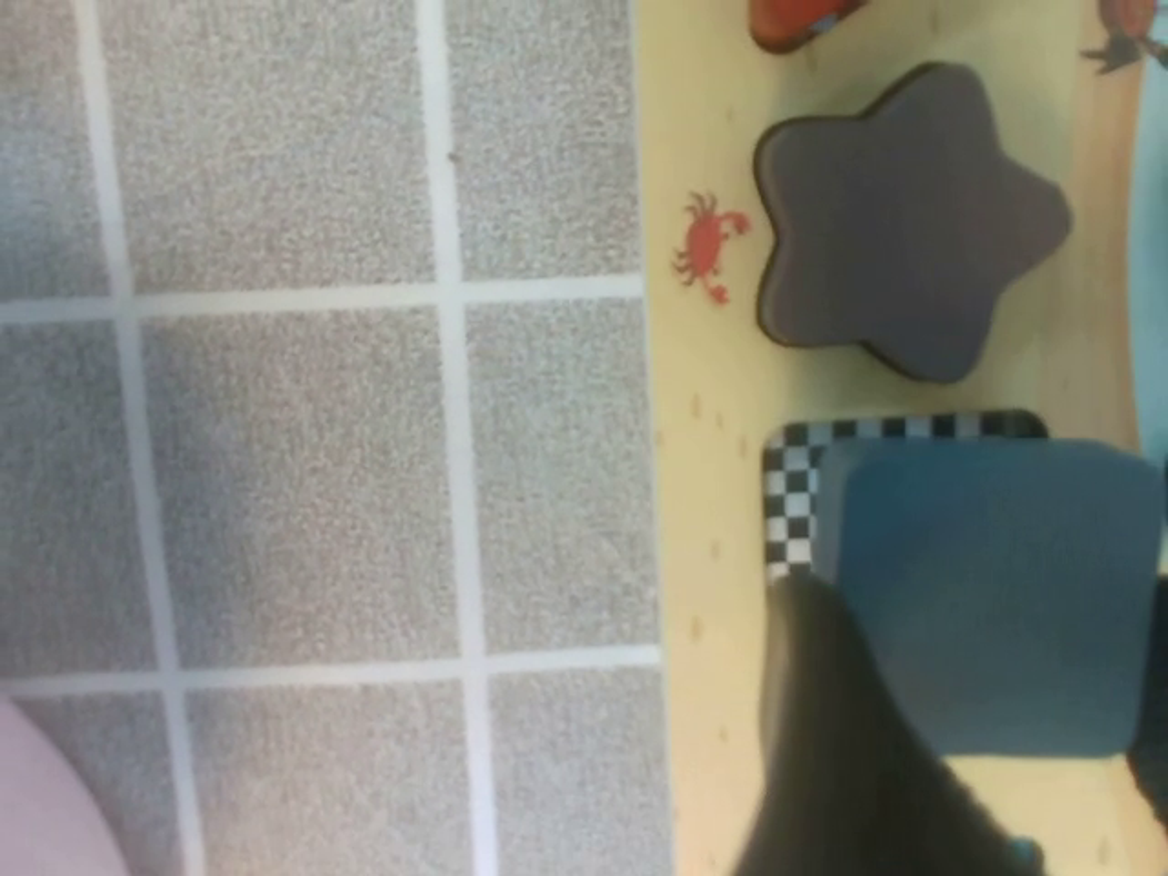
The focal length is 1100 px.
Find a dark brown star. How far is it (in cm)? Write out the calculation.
Location: (906, 219)
Endpoints: (910, 76), (917, 379)
Apparent size = sqrt((917 - 910)^2 + (379 - 76)^2) = 303 px
Actual size: about 3.5 cm
Distance = focal length * actual size / apparent size = 1100 * 3.5 / 303 = 12.7 cm
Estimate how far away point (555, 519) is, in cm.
14.1
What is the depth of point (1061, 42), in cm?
13.1
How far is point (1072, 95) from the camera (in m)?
0.132
